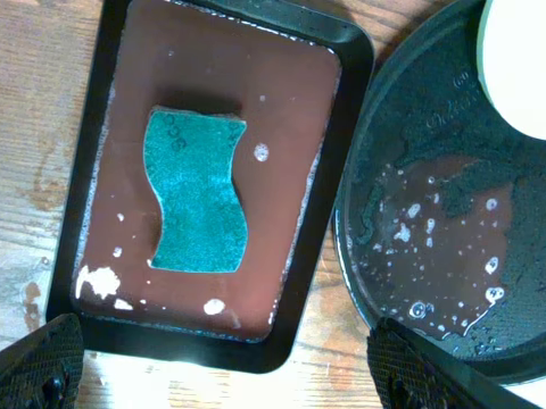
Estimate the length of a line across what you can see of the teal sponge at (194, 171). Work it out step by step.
Actual size ≈ 11.7 cm
Edges: (194, 111), (196, 271)
Size in the image = √((196 - 194)² + (271 - 111)²) = 160 px
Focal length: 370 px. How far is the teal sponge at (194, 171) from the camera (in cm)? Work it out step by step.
Depth = focal length × actual size / size in the image = 370 × 11.7 / 160 = 27.1 cm
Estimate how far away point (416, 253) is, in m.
0.33
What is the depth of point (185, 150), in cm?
26.0
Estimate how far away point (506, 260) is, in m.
0.35
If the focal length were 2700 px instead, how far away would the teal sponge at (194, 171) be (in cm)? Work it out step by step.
Depth = focal length × actual size / size in the image = 2700 × 11.7 / 160 = 197.4 cm
